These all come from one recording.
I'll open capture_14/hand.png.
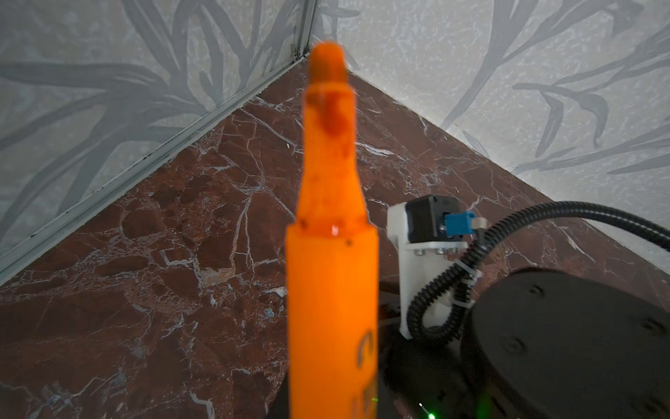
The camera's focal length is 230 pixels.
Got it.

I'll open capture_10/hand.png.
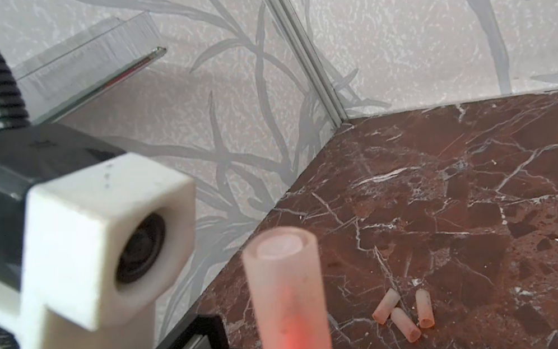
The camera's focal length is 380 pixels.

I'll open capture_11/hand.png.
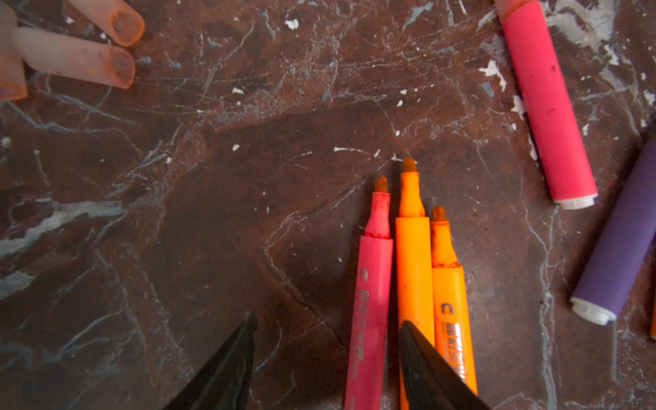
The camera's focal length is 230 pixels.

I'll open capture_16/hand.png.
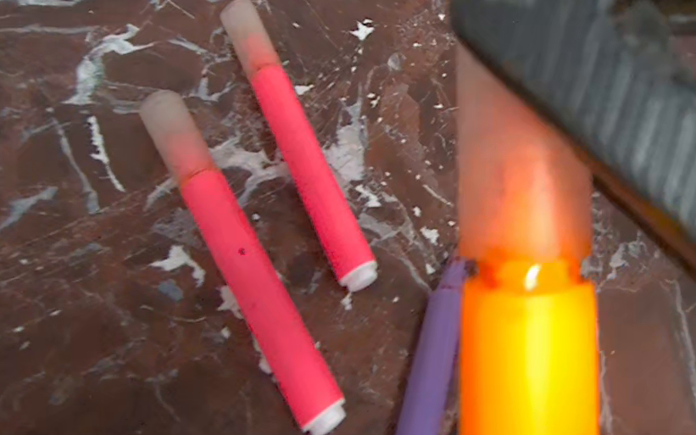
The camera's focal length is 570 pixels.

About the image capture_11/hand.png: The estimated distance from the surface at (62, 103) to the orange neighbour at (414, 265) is 0.17 metres.
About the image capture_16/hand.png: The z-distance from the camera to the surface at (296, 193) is 0.26 metres.
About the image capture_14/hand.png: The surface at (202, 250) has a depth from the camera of 0.25 metres.
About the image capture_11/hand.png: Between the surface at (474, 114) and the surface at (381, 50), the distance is 0.06 metres.
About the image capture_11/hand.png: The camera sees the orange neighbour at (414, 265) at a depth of 0.10 metres.
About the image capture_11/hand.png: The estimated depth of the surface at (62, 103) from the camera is 0.10 metres.
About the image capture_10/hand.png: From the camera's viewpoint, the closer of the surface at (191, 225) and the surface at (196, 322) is the surface at (191, 225).
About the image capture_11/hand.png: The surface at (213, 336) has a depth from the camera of 0.11 metres.
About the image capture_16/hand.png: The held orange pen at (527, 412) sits 0.06 metres from the camera.
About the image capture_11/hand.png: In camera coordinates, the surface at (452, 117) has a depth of 0.12 metres.
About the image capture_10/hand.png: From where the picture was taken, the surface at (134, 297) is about 0.10 metres away.
